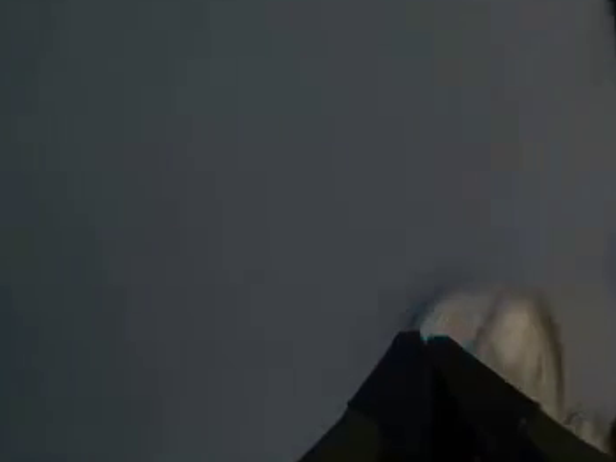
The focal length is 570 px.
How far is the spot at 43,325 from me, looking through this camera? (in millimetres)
About 126 millimetres.
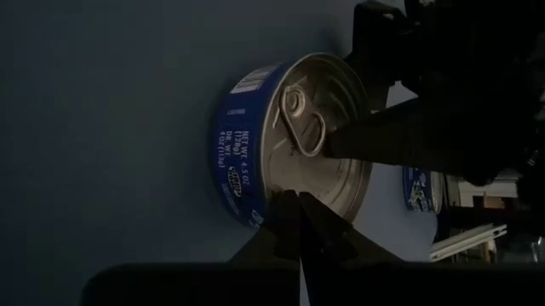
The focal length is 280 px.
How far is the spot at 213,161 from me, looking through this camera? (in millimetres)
About 116 millimetres.
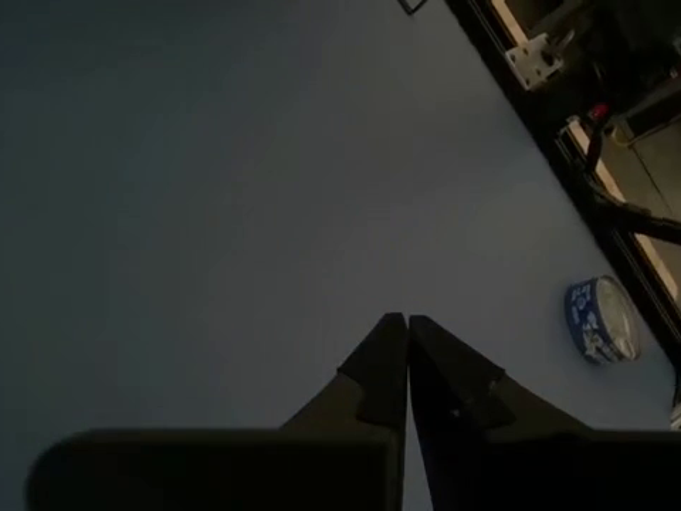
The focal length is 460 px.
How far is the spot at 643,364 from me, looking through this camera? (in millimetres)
About 499 millimetres.
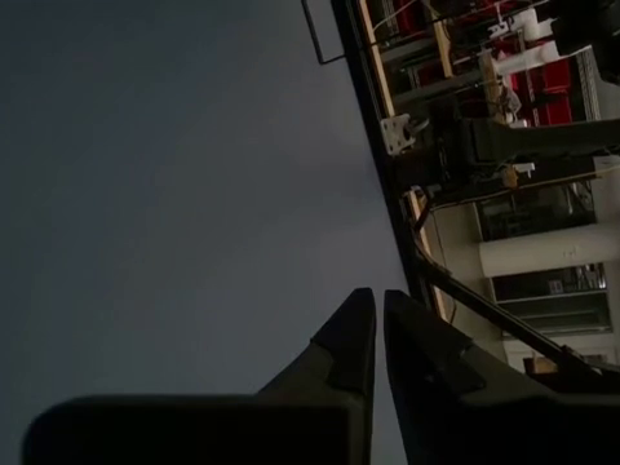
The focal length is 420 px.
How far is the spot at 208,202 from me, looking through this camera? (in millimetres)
About 282 millimetres.
